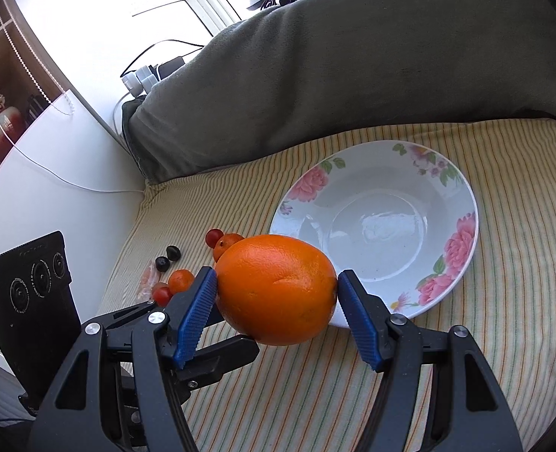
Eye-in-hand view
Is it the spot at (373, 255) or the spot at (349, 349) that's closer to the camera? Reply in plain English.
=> In the depth comparison of the spot at (373, 255) and the spot at (349, 349), the closer one is the spot at (349, 349).
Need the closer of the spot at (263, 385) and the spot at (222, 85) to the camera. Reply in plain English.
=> Comparing the spot at (263, 385) with the spot at (222, 85), the nearer to the camera is the spot at (263, 385).
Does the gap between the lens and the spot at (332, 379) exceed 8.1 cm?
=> Yes
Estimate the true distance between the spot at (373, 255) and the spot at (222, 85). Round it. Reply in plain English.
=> The spot at (373, 255) and the spot at (222, 85) sit about 26 cm from each other.
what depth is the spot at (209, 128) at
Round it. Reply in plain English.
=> The depth of the spot at (209, 128) is 32 cm.
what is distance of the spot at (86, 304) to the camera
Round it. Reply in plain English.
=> The spot at (86, 304) is at a depth of 37 cm.
